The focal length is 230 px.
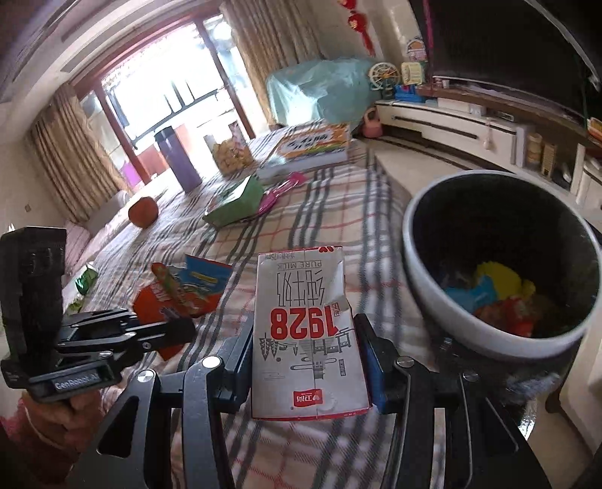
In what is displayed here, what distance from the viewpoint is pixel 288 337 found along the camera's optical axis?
0.092 metres

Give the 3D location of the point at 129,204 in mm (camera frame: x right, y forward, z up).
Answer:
(-1564, 1572, 480)

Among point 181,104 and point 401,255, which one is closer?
point 401,255

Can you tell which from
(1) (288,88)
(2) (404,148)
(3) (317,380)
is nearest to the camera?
(3) (317,380)

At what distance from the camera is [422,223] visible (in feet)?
0.620

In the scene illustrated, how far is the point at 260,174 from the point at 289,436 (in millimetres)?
373

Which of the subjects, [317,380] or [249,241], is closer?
[317,380]

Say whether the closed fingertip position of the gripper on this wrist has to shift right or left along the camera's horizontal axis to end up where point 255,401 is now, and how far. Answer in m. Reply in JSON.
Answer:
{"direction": "left", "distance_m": 0.021}

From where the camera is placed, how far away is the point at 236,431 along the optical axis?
0.124 m

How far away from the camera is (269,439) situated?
0.113 m

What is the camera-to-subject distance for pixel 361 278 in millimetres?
171

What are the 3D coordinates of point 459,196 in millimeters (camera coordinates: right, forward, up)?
(163, 201, 66)

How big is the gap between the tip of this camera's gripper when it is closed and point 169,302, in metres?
0.100

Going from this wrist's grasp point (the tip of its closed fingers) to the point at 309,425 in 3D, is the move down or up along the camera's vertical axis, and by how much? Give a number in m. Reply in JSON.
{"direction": "down", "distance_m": 0.064}

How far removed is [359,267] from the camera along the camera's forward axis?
17.7cm

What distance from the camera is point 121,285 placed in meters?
0.331

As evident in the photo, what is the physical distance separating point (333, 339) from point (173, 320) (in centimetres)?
10.6

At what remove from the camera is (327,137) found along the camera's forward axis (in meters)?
0.391

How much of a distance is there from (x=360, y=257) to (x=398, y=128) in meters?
1.714

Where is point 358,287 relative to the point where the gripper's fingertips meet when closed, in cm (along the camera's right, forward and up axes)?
(3.8, 4.1, 1.5)

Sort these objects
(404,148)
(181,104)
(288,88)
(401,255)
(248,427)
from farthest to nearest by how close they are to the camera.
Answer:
(181,104) > (288,88) > (404,148) > (401,255) > (248,427)

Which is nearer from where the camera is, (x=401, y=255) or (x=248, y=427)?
(x=248, y=427)

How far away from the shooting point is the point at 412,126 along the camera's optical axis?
4.221 feet

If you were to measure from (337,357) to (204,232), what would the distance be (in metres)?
0.301

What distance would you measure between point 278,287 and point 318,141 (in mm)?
365

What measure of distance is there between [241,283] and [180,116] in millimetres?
3978

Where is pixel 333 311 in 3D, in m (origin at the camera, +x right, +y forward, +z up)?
(0.012, 0.098, -0.023)
